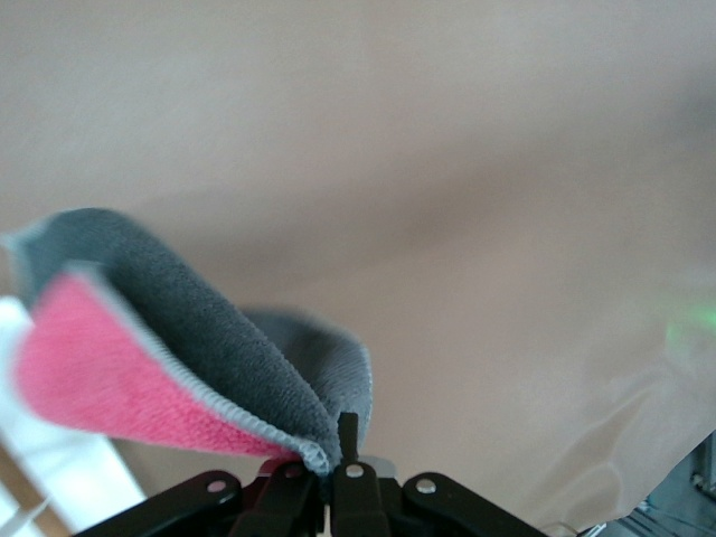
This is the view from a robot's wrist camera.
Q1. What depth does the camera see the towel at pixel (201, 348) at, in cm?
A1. I'd estimate 16.2 centimetres.

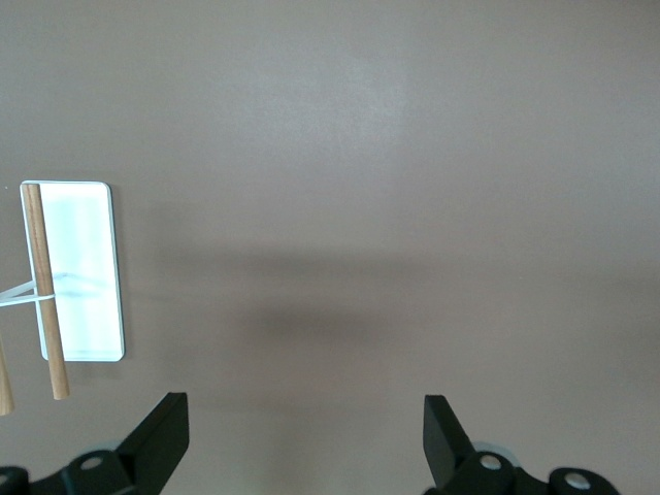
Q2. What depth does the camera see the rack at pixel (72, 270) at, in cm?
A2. I'd estimate 51.7 centimetres.

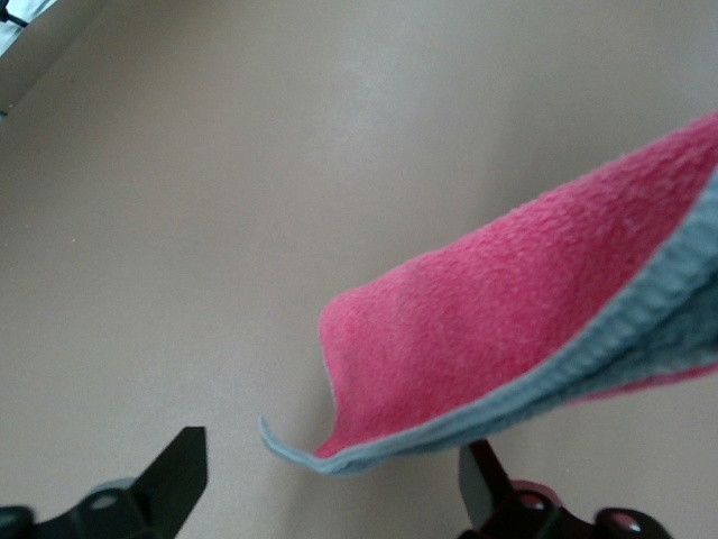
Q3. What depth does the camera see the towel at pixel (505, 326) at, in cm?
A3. I'd estimate 14.0 centimetres.

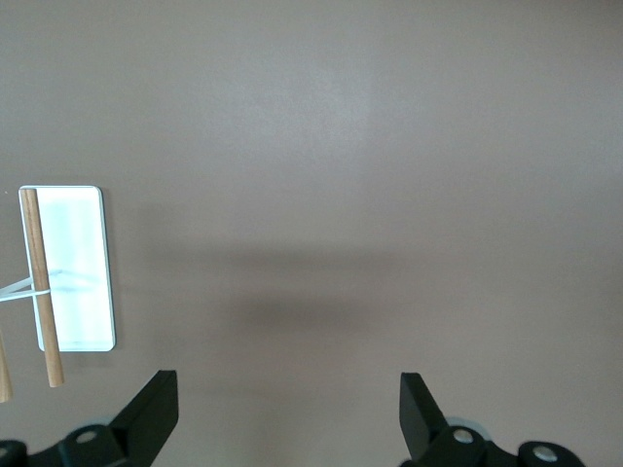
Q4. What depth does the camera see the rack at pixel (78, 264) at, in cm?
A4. I'd estimate 52.9 centimetres.

